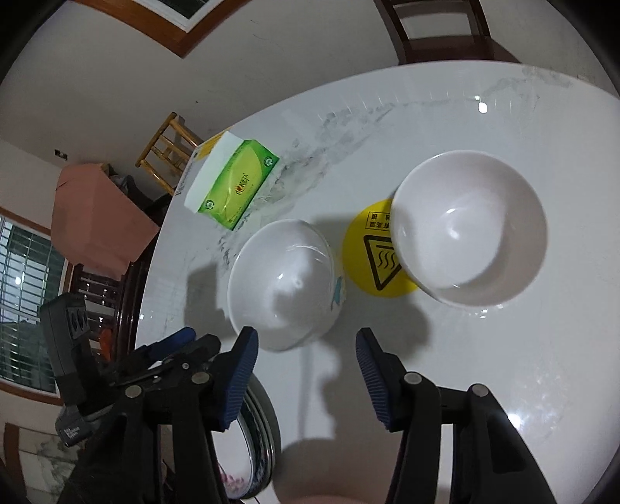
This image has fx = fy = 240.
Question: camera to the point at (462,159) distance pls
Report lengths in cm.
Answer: 13.6 cm.

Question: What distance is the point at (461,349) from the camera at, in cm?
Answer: 15.3 cm.

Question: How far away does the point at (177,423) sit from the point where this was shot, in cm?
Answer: 4.9 cm.

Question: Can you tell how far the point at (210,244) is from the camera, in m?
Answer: 0.387 m.

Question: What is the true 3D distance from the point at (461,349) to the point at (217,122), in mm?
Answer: 1447 mm.

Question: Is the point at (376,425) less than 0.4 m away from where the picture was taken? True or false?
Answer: True.

